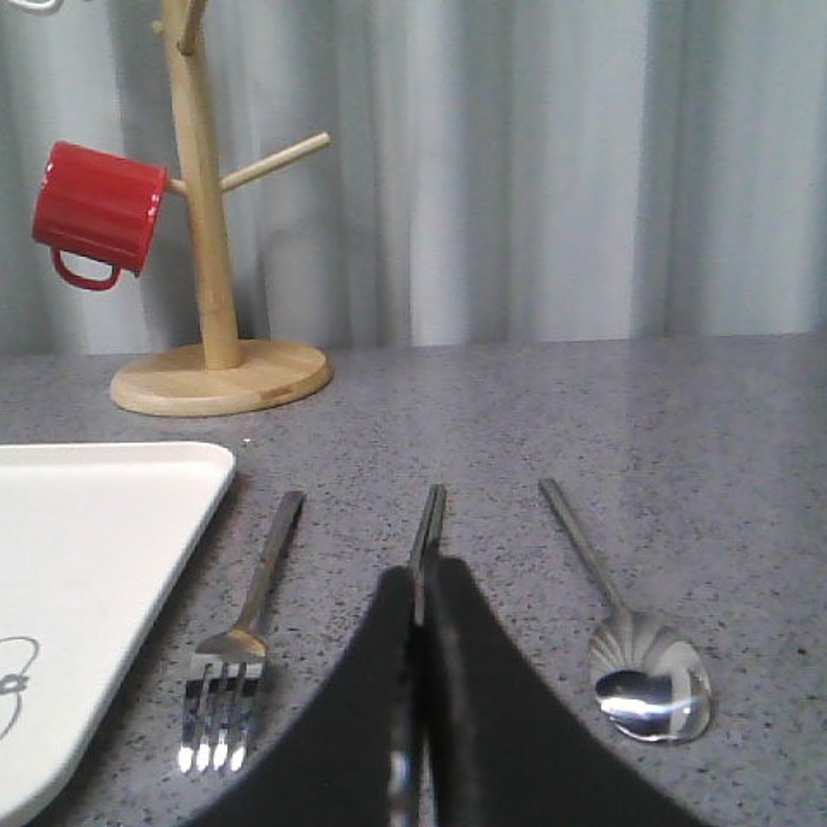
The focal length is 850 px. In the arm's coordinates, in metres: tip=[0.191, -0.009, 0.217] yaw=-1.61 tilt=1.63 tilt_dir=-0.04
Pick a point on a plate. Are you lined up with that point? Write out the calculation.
Plate: at (23, 564)
Where the gripper would land, going straight down: below the image
Offset right in the image ≈ -0.175 m
Offset up in the image ≈ 0.218 m
Image right, in the arm's axes = (cos(yaw), sin(yaw)) = (cos(-1.61), sin(-1.61)) = (-0.039, -0.999)
Image up, in the arm's axes = (-sin(yaw), cos(yaw)) = (0.999, -0.039)
Move = offset right * image right + offset up * image up = -0.175 * (-0.039, -0.999) + 0.218 * (0.999, -0.039) = (0.225, 0.166) m
Target = tip + move = (0.191, -0.009) + (0.225, 0.166) = (0.416, 0.157) m
Distance to move = sqrt(0.225^2 + 0.166^2) = 0.280 m
Lined up (within 0.02 m)? 0.280 >= 0.02, so no
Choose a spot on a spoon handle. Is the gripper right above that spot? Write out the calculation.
Spoon handle: at (550, 490)
Where the gripper would land, going straight down: below the image
Offset right in the image ≈ 0.055 m
Offset up in the image ≈ 0.276 m
Image right, in the arm's axes = (cos(yaw), sin(yaw)) = (cos(-1.61), sin(-1.61)) = (-0.039, -0.999)
Image up, in the arm's axes = (-sin(yaw), cos(yaw)) = (0.999, -0.039)
Move = offset right * image right + offset up * image up = 0.055 * (-0.039, -0.999) + 0.276 * (0.999, -0.039) = (0.274, -0.066) m
Target = tip + move = (0.191, -0.009) + (0.274, -0.066) = (0.465, -0.075) m
Distance to move = sqrt(0.274^2 + (-0.066)^2) = 0.282 m
Lined up (within 0.02 m)? 0.282 >= 0.02, so no
